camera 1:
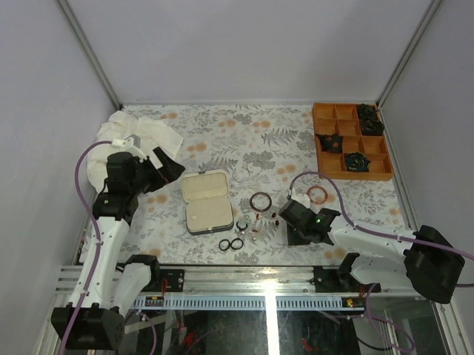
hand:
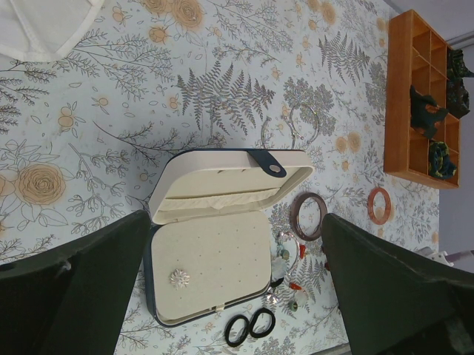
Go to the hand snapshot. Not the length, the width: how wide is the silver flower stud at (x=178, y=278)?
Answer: Somewhere near 2.2 centimetres.
